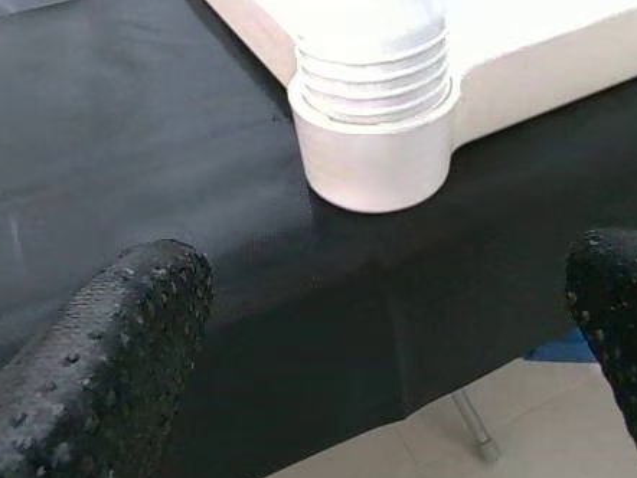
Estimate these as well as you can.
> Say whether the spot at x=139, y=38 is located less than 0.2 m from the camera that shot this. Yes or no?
No
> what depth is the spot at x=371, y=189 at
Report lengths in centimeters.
18.9 cm
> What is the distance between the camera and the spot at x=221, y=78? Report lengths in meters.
0.253 m
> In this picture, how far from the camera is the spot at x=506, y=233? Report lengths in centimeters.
20.8 cm
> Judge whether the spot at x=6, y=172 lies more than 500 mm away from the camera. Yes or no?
No
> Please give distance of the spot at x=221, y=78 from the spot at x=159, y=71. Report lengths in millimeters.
31 mm
